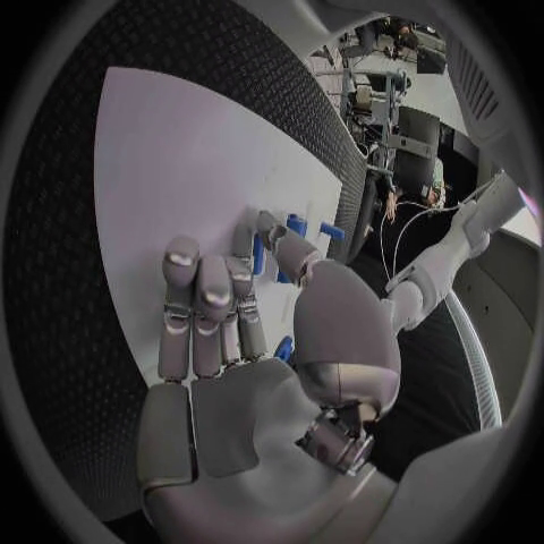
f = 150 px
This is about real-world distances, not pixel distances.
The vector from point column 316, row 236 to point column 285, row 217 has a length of 11.1 cm.
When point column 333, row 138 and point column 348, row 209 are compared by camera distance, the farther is point column 348, row 209.
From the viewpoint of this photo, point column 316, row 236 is 26.3 cm away.
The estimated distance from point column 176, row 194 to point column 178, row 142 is 2.7 cm.
